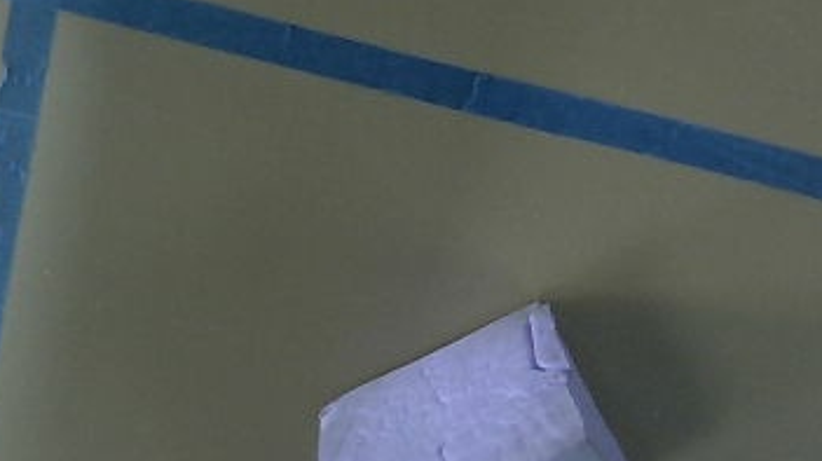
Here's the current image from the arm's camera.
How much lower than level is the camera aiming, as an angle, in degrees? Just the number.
67
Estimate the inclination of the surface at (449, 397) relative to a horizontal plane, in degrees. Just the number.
86
